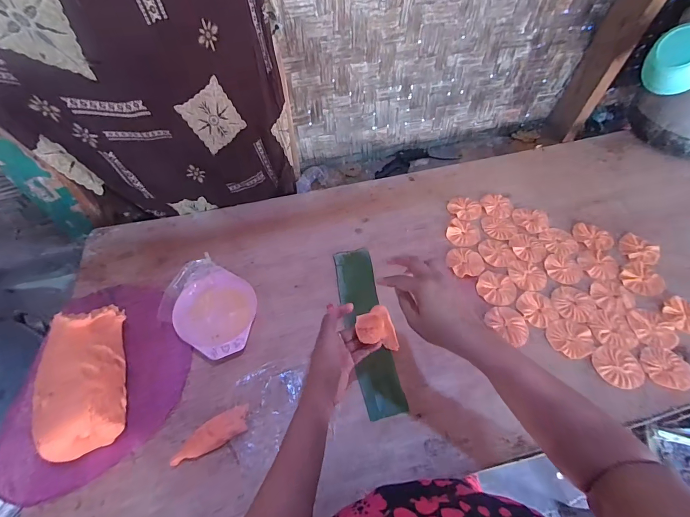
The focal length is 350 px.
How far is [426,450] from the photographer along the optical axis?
527 mm

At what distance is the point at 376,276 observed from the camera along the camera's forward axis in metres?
0.71

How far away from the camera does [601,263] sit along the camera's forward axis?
28.60 inches

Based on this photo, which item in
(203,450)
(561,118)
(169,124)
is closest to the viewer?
(203,450)

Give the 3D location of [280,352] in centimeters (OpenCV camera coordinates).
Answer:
(-11.7, 17.1, 62.7)

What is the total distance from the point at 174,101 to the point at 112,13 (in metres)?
0.15

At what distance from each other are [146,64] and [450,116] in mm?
782

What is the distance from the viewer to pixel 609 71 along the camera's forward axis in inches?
35.12

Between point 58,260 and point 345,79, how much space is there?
0.87m

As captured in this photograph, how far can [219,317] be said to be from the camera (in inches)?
25.10

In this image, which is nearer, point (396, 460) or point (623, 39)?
point (396, 460)

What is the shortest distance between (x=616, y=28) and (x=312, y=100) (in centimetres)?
76.5

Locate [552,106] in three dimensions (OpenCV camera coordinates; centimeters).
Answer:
(64.3, -47.0, 107.3)

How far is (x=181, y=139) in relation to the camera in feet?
2.29

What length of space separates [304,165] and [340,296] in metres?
0.48

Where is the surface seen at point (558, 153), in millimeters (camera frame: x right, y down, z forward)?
(547, -268, 886)

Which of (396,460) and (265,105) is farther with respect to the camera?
(265,105)

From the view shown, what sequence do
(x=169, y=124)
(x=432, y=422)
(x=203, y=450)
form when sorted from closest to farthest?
1. (x=203, y=450)
2. (x=432, y=422)
3. (x=169, y=124)

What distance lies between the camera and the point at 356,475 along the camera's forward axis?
0.51 metres

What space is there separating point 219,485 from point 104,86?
670mm

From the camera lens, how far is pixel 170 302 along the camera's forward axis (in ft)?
2.06

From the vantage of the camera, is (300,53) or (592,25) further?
(592,25)

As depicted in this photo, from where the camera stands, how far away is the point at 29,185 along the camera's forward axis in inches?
29.25
